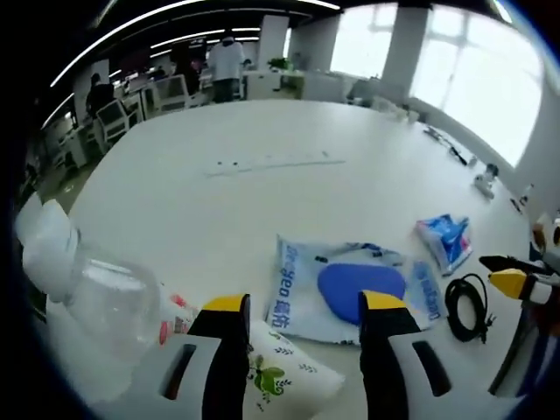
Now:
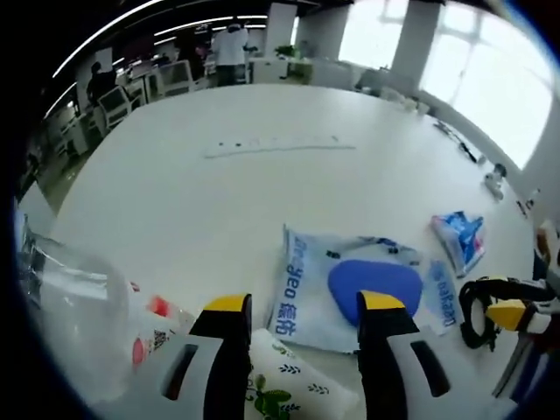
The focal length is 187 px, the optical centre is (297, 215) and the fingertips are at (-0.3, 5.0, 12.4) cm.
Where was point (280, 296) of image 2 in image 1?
[276, 294]
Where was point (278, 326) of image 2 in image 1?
[274, 320]
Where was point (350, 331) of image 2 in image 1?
[341, 325]
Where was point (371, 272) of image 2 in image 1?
[357, 274]
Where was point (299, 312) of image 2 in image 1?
[293, 308]
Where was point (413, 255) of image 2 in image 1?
[396, 257]
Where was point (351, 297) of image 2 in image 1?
[342, 295]
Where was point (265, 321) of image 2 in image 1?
[263, 316]
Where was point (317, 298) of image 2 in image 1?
[308, 296]
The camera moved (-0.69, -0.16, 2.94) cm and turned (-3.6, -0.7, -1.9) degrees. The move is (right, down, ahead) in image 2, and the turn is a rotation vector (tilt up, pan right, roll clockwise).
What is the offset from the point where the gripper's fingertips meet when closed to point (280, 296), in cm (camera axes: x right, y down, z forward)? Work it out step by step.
In image 1: (276, 294)
Lens distortion: small
Without the rotation = (276, 294) rotated by (3.6, 0.7, 1.9) degrees = (276, 280)
Shift in y = 280 − 296 = -16 px
Pixels from centre = 280 − 215 = 65 px
Depth = (focal length × move down − pixels from centre × move ahead) ÷ shift = (187 × (-0.16) − 65 × 2.94) ÷ (-16) = (-29.92 − 191.1) ÷ (-16) = -221.02 ÷ (-16) = 13.8 cm
Right of the camera ≈ -1.3 cm
Down from the camera ≈ 6.4 cm
From the fingertips = (right, down, depth) − fingertips = (-1.3, 6.4, 13.8) − (-0.3, 5.0, 12.4) = (-1.0, 1.4, 1.4) cm
Between the fingers? maybe
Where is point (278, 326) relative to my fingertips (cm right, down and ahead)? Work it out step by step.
In image 1: (274, 320)
Lens distortion: significant, but it mostly cancels in the depth
Without the rotation = (274, 320) rotated by (3.6, 0.7, 1.9) degrees = (274, 304)
Shift in y = 304 − 326 = -22 px
Pixels from centre = 304 − 215 = 89 px
Depth = (focal length × move down − pixels from centre × move ahead) ÷ shift = (187 × (-0.16) − 89 × 2.94) ÷ (-22) = (-29.92 − 261.66) ÷ (-22) = -291.58 ÷ (-22) = 13.3 cm
Right of the camera ≈ -1.6 cm
Down from the camera ≈ 9.1 cm
From the fingertips = (right, down, depth) − fingertips = (-1.6, 9.1, 13.3) − (-0.3, 5.0, 12.4) = (-1.3, 4.1, 0.9) cm
Between the fingers? no
